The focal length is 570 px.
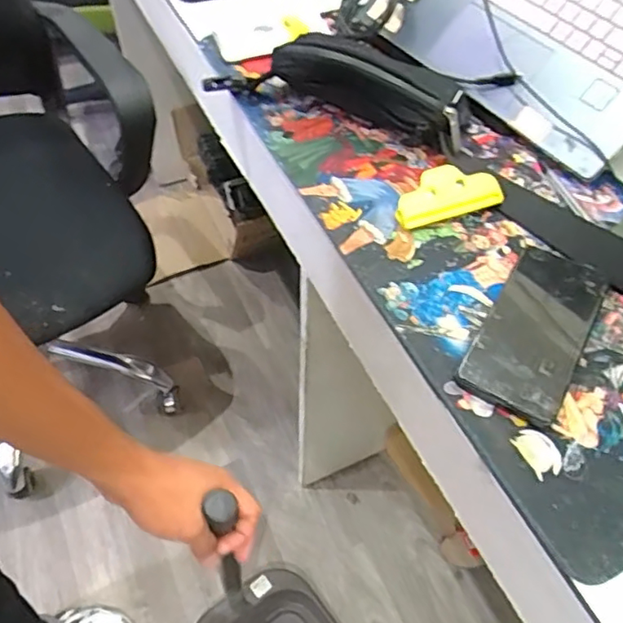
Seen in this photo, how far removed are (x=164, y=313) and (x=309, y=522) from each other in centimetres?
60.4

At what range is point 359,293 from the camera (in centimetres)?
49.9

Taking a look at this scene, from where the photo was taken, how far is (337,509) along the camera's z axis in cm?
112.4

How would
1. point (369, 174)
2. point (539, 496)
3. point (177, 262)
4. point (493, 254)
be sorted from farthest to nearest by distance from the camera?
1. point (177, 262)
2. point (369, 174)
3. point (493, 254)
4. point (539, 496)

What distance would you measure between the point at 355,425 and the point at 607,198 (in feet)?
2.102

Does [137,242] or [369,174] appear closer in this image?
[369,174]

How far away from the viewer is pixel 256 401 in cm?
127.1

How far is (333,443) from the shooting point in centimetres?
109.4

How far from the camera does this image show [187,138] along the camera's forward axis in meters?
1.539

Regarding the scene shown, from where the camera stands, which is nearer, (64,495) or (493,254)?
(493,254)

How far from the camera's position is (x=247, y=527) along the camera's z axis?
19.69 inches

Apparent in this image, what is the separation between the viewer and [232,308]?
142.9 centimetres

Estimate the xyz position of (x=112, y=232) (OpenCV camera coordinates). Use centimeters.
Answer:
(-31.0, -12.3, 89.0)

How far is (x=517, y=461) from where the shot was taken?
386mm

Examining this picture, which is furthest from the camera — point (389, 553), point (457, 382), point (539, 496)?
point (389, 553)

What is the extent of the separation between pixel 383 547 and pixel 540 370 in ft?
2.524

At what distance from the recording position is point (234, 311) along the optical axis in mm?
1424

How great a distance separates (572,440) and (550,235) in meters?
0.191

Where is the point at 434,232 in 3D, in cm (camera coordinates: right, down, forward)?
(10.9, -7.0, 50.8)

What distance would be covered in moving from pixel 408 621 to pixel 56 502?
699 millimetres

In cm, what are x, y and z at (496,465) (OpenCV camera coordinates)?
(12.5, 10.4, 38.8)

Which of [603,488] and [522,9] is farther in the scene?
[522,9]

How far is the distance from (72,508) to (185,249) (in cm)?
67.0
